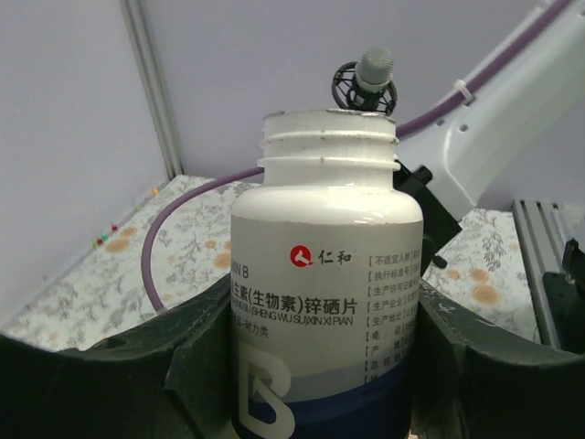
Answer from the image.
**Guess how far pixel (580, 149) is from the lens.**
65.2 centimetres, roughly.

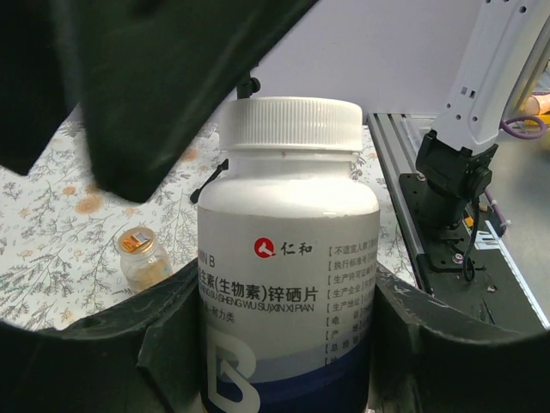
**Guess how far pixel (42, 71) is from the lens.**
12.0 centimetres, roughly.

